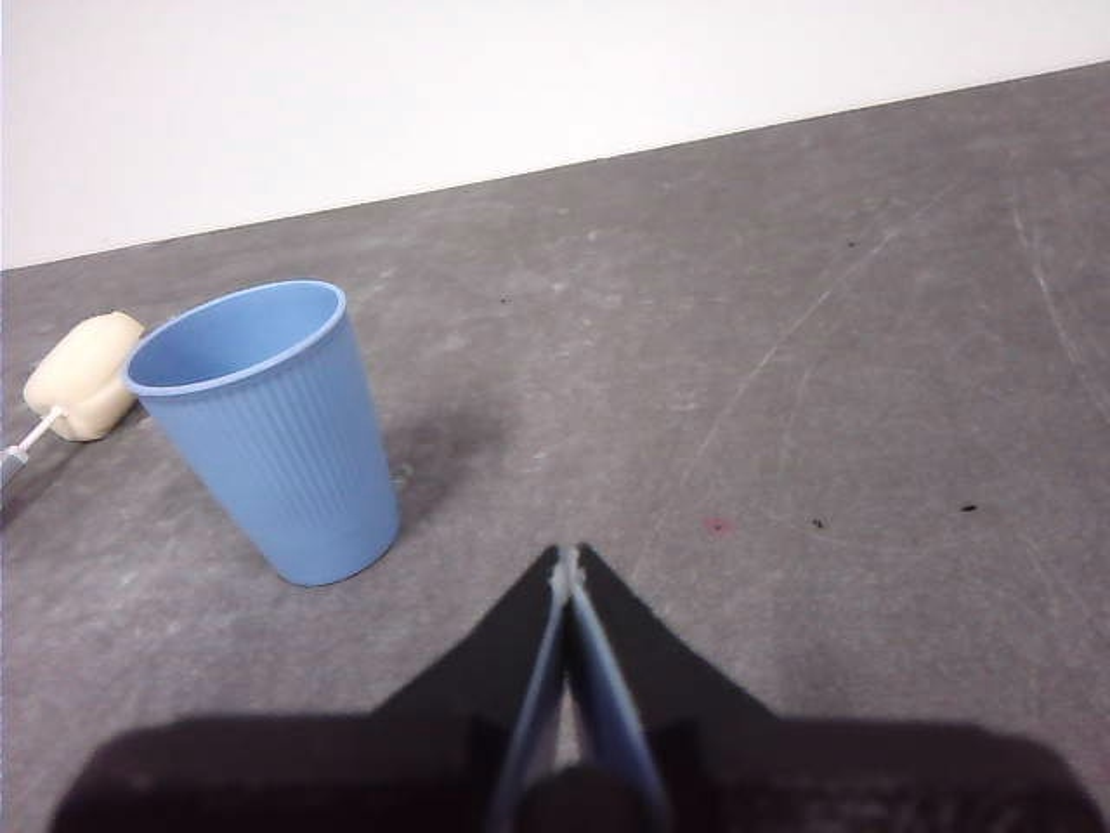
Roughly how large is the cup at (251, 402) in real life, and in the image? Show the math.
Actual size ≈ 12.1 cm
Opposite edges: (223, 297), (301, 584)
Size in the image = √((301 − 223)² + (584 − 297)²) = 297 px
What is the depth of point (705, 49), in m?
0.678
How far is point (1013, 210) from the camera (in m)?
0.465
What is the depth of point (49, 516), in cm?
41.5
